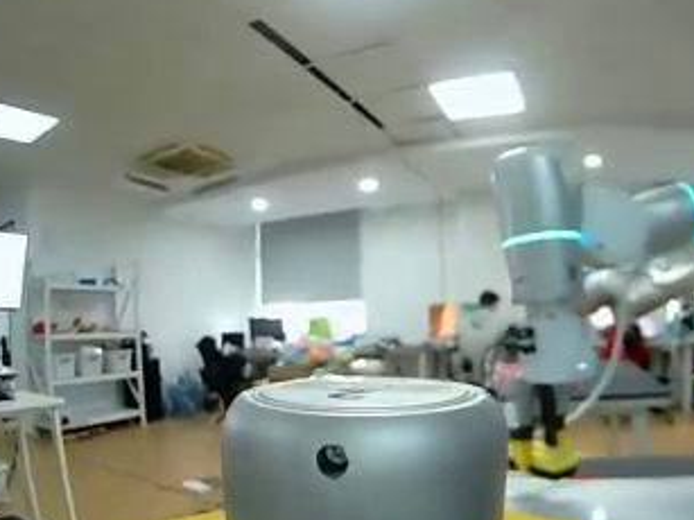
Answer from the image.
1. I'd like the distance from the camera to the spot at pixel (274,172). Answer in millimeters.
4785mm
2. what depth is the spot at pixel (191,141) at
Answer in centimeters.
394cm
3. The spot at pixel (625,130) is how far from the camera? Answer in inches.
142in
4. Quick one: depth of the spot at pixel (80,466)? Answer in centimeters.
291cm
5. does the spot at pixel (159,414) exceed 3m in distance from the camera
yes
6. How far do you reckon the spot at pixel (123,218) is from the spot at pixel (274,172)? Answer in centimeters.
190cm
